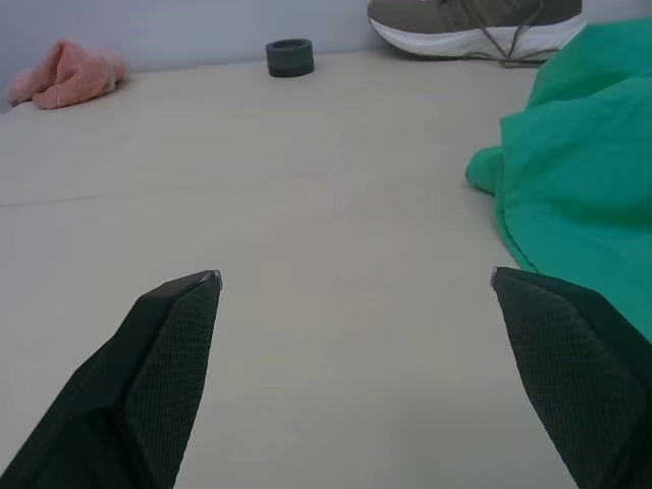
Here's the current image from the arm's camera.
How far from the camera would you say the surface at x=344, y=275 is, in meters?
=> 0.221 meters.
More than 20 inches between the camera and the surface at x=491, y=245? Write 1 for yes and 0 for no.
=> 0
